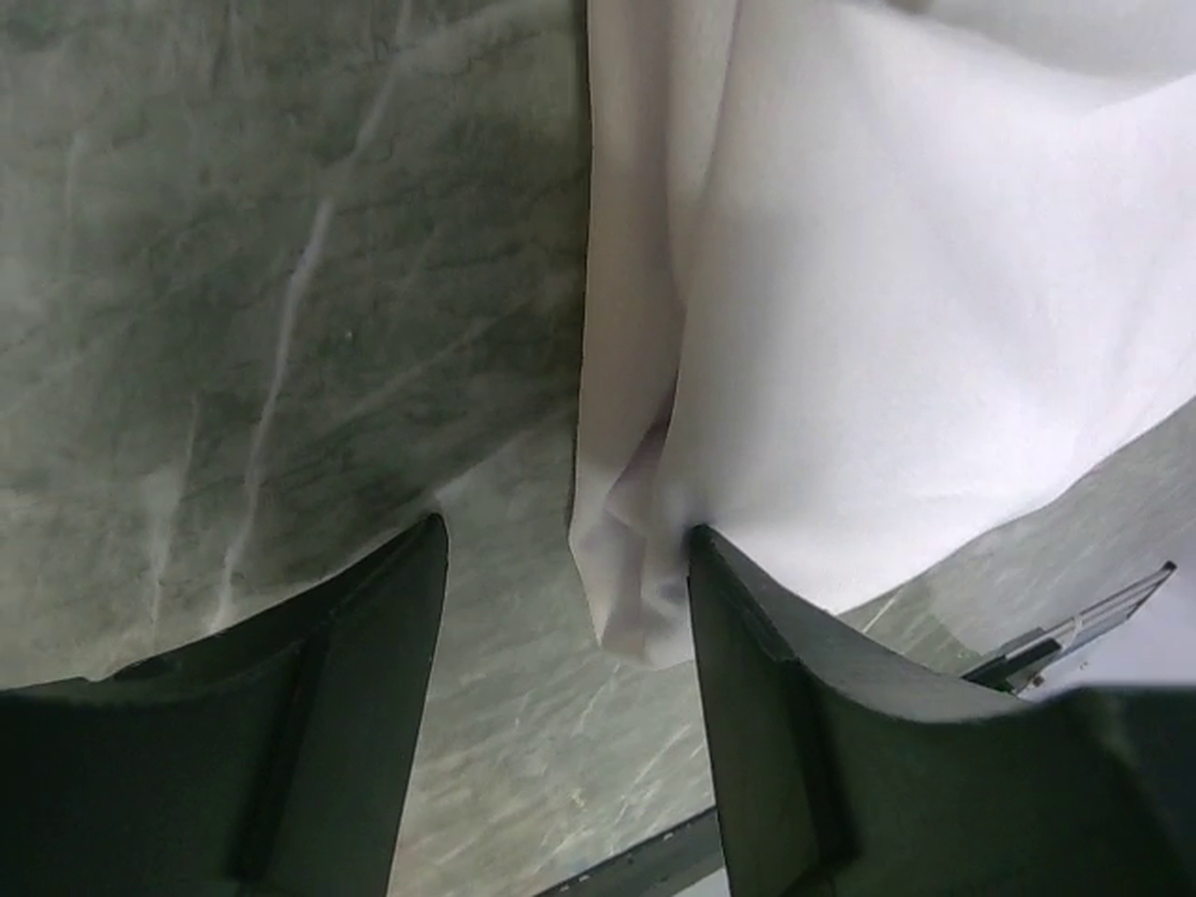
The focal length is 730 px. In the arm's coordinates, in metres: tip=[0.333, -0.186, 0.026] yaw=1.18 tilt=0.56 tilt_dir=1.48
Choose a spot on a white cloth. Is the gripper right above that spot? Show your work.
White cloth: at (890, 298)
Where the gripper would land: (531, 492)
Error right in the picture ≈ 0.067 m
Error up in the picture ≈ 0.042 m
Picture right, in the arm's axes = (cos(yaw), sin(yaw)) = (cos(1.18), sin(1.18)) = (0.381, 0.925)
Picture up, in the arm's axes = (-sin(yaw), cos(yaw)) = (-0.925, 0.381)
Move = error right × picture right + error up × picture up = 0.067 × (0.381, 0.925) + 0.042 × (-0.925, 0.381) = (-0.013, 0.078) m
New position = tip + move = (0.333, -0.186) + (-0.013, 0.078) = (0.320, -0.108) m
Distance to move = √((-0.013)² + 0.078²) = 0.079 m
Lined up (within 0.02 m)? 0.079 ≥ 0.02, so no
